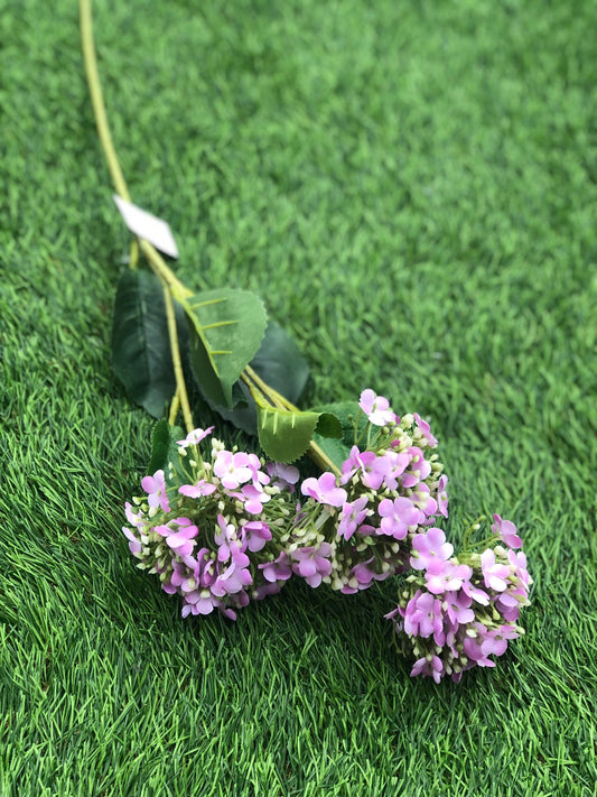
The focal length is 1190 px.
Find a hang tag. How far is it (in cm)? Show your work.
Position in the image: (147, 226)
Edge pixels: (112, 196), (177, 252)
Size in the image = √((177 − 112)² + (252 − 196)²) = 86 px
Physical size ≈ 4.8 cm
Depth = focal length × physical size ÷ size in the image = 1190 × 4.8 ÷ 86 = 66.4 cm
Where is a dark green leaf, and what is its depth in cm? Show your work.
Position in the image: (143, 341)
Edge pixels: (136, 269), (155, 417)
Size in the image = √((155 − 136)² + (417 − 269)²) = 149 px
Physical size ≈ 7.5 cm
Depth = focal length × physical size ÷ size in the image = 1190 × 7.5 ÷ 149 = 59.9 cm
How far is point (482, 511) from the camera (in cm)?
59.7
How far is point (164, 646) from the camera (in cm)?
52.2
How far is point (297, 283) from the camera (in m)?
0.695
